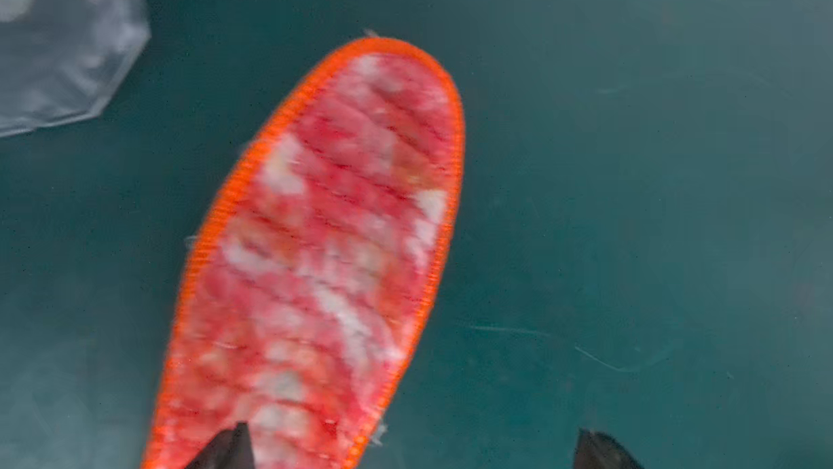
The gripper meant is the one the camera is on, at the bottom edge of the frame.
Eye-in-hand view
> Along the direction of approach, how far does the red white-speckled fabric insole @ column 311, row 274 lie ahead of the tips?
1.9 inches.
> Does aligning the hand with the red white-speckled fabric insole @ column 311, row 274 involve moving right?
No.
